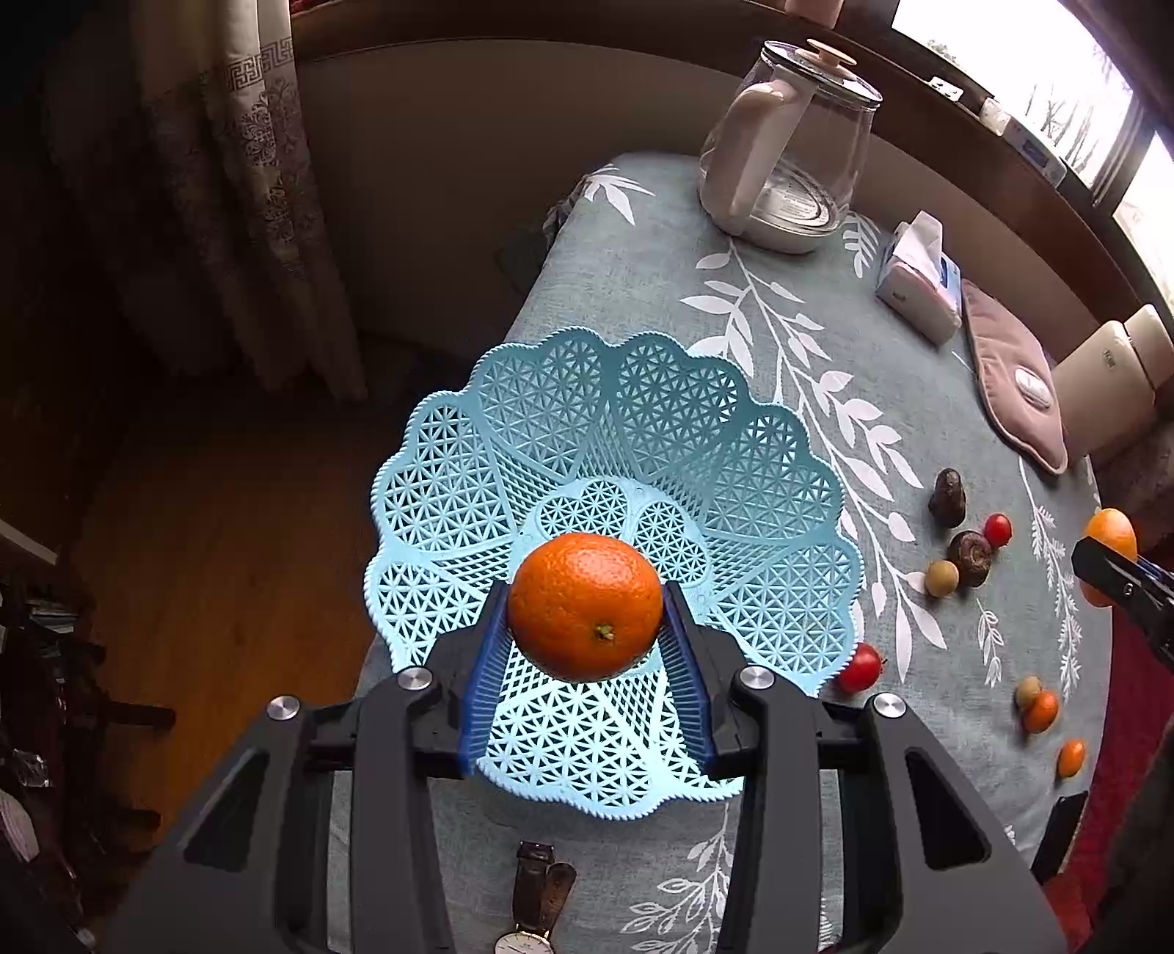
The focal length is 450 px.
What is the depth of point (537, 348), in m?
0.203
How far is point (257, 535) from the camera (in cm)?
87.8
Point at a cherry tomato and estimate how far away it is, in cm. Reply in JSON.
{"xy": [866, 667], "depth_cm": 19.7}
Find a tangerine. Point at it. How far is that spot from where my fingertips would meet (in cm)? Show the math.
Where the fingertips would meet: at (581, 598), depth ≈ 13.1 cm
Tangerine: at (585, 607), depth ≈ 9.8 cm
Forward = object depth − fingertip depth = 9.8 − 13.1 = -3.3 cm
Right of the fingertips ≈ 0.1 cm
Down from the fingertips ≈ -0.7 cm
Distance = √(forward² + right² + down²) = √((-3.3)² + 0.1² + (-0.7)²) = 3.4 cm
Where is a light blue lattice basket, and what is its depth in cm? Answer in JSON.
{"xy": [650, 445], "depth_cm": 24.3}
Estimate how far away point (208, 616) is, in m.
0.779
